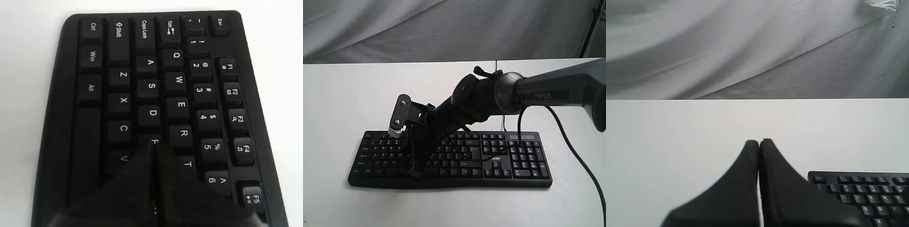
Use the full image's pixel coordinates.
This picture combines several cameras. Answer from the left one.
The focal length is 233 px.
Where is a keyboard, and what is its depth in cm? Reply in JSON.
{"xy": [101, 57], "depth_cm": 16.3}
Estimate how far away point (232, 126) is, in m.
0.148
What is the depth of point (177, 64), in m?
0.163
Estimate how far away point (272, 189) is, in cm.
13.8
